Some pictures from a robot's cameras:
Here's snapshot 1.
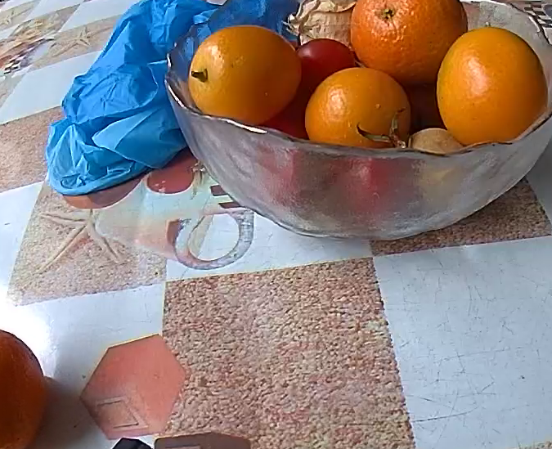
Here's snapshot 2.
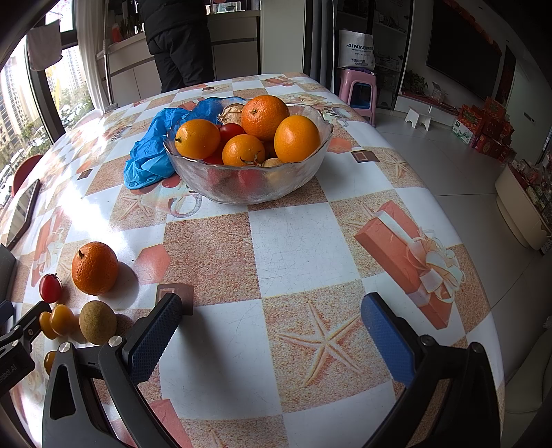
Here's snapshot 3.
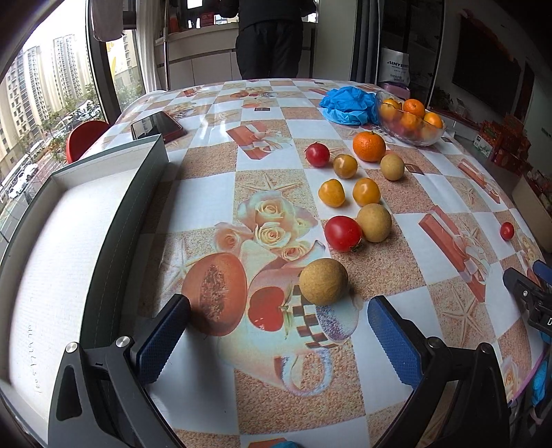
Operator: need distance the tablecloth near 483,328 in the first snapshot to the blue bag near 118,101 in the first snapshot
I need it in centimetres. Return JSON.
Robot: {"answer_cm": 15.2}
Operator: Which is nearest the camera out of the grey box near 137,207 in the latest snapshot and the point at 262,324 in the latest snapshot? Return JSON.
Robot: {"answer": "point at 262,324 in the latest snapshot"}
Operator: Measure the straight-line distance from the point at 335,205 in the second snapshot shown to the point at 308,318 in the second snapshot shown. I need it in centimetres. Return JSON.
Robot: {"answer_cm": 8.7}
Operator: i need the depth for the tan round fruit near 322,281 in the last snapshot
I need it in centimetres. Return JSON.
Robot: {"answer_cm": 9.9}
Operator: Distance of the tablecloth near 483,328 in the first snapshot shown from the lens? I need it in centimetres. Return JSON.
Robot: {"answer_cm": 12.5}
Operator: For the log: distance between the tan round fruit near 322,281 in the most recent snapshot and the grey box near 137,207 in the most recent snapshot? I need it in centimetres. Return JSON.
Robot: {"answer_cm": 15.0}
